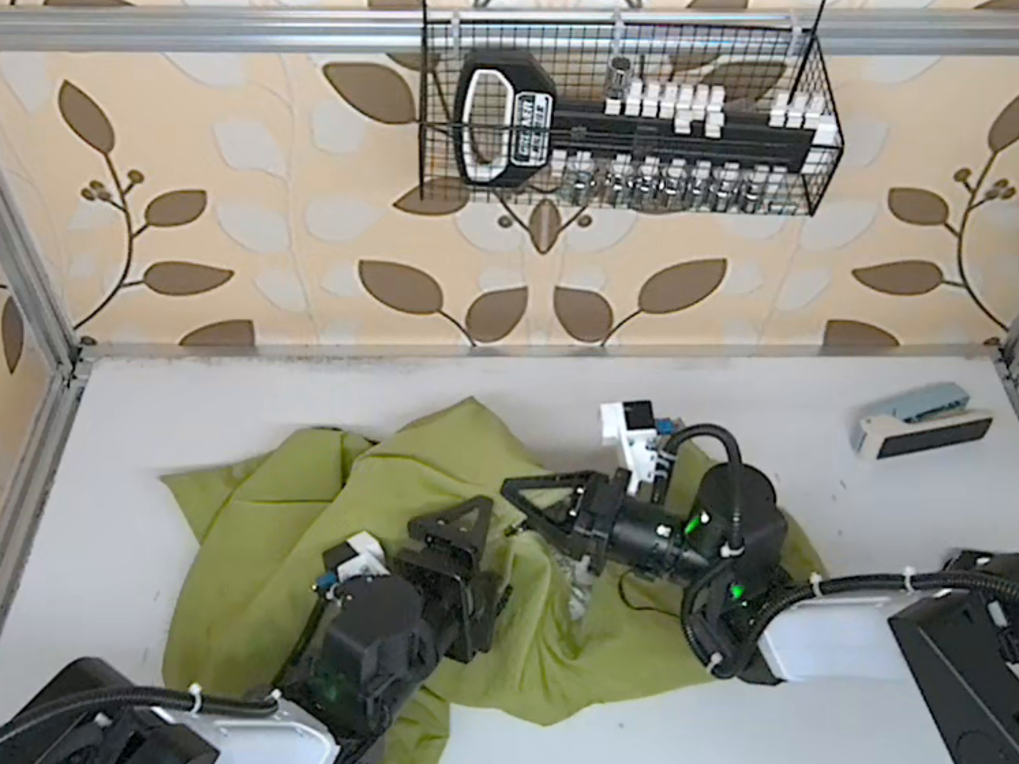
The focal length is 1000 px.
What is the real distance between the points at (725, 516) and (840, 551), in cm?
38.6
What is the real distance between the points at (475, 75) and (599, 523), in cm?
37.5
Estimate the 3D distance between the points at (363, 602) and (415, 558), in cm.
10.5
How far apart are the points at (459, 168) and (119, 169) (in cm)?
41.3
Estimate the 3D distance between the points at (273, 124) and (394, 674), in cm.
59.8
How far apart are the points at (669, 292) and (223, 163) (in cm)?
52.9
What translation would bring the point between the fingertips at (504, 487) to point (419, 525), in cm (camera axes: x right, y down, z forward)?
-7.0, 2.9, -4.7
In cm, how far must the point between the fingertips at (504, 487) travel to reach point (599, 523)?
10.7
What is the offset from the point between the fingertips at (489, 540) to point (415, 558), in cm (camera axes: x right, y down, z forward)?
-6.0, 0.6, -9.0
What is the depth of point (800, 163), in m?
0.868
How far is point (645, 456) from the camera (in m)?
0.860
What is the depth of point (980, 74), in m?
0.987
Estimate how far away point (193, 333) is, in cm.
125.3
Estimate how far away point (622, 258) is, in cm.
116.2
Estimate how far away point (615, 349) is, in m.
1.269
